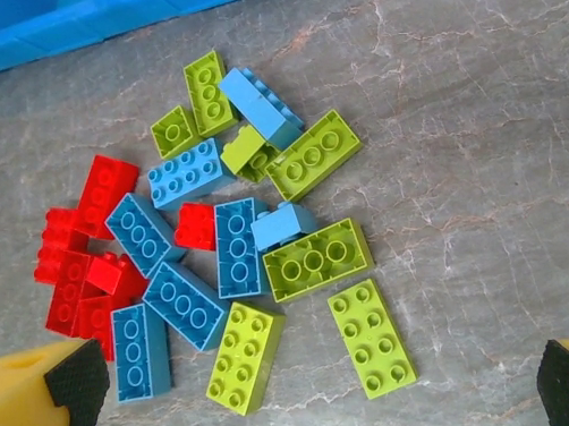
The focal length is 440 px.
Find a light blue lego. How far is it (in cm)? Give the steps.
Position in the image: (145, 236)
Opposite edges: (123, 247), (163, 219)
Span in the image = sqrt((163 - 123)**2 + (247 - 219)**2) = 49 px
Physical span ~ 3.7 cm
Distance = focal length * physical span / span in the image = 440 * 3.7 / 49 = 33.2 cm
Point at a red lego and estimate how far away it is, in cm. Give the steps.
Position in the image: (112, 177)
Opposite edges: (92, 235), (118, 159)
Span in the image = sqrt((118 - 92)**2 + (235 - 159)**2) = 80 px
Physical span ~ 6.5 cm
Distance = focal length * physical span / span in the image = 440 * 6.5 / 80 = 35.8 cm
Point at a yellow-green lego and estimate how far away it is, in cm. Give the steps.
Position in the image: (374, 344)
Opposite edges: (351, 287), (393, 390)
Span in the image = sqrt((393 - 351)**2 + (390 - 287)**2) = 111 px
Physical span ~ 6.3 cm
Distance = focal length * physical span / span in the image = 440 * 6.3 / 111 = 25.0 cm
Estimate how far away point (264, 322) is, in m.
0.28
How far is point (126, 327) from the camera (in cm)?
31.9
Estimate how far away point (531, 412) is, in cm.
23.3
